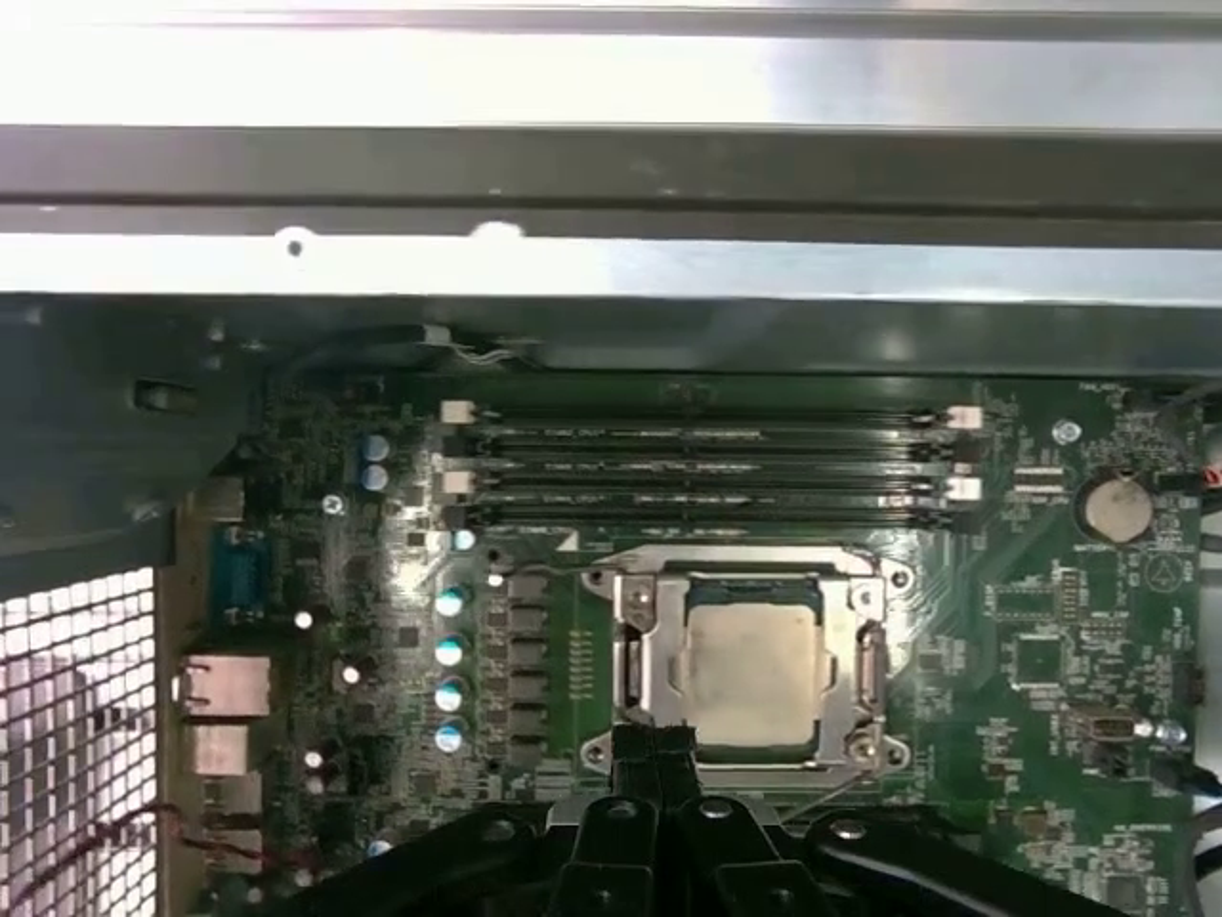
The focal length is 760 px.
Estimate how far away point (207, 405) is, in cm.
17.2
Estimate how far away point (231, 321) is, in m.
0.161
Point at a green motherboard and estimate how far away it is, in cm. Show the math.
Position in the image: (902, 591)
Endpoints: (213, 596), (1193, 652)
Apparent size = √((1193 − 213)² + (652 − 596)²) = 982 px
Physical size ≈ 30.3 cm
Depth = focal length × physical size ÷ apparent size = 760 × 30.3 ÷ 982 = 23.5 cm
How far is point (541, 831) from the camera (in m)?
0.117
